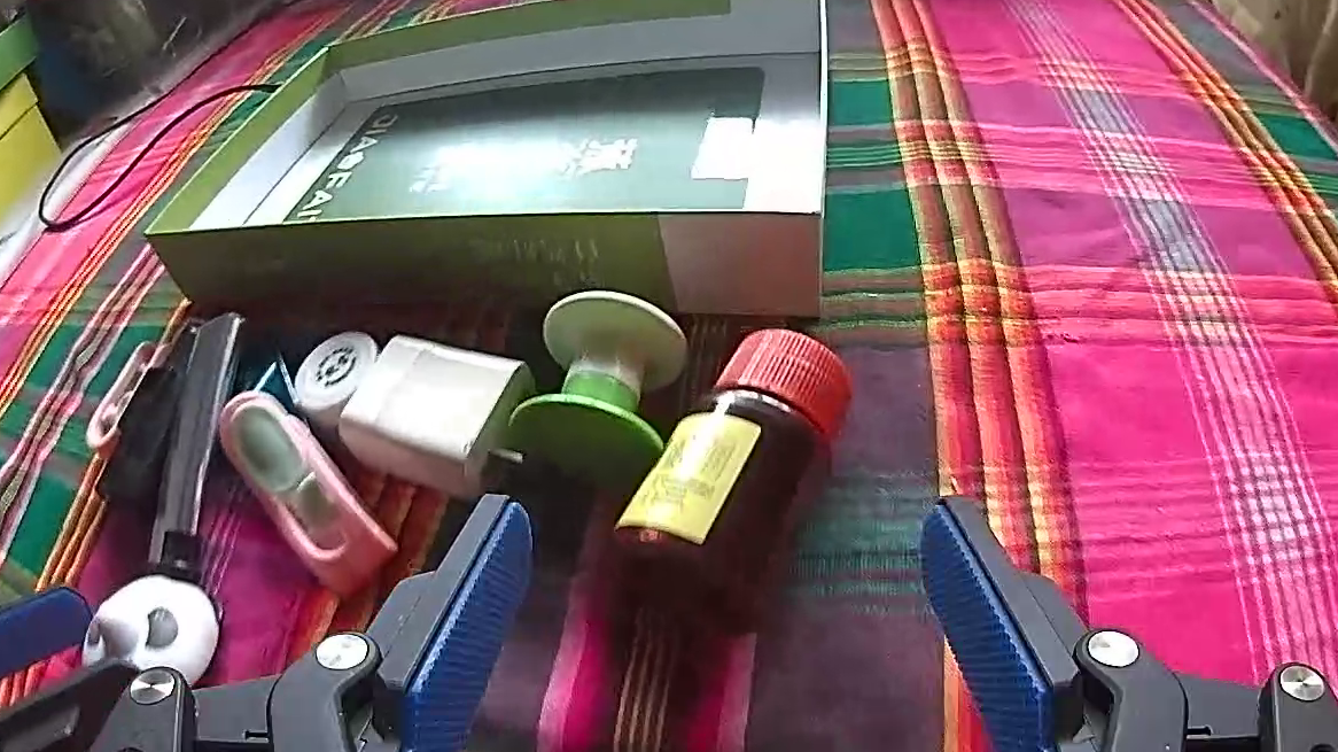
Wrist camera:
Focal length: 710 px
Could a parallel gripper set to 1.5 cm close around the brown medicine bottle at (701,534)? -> no
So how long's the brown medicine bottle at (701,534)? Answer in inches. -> close to 2.4 in
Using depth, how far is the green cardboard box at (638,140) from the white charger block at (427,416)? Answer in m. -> Approximately 0.134 m.
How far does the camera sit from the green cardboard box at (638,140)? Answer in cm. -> I'd estimate 24.5 cm.
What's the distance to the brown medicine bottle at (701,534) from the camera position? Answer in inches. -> That's 4.4 in.
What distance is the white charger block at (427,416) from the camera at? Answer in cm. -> Roughly 15.0 cm.
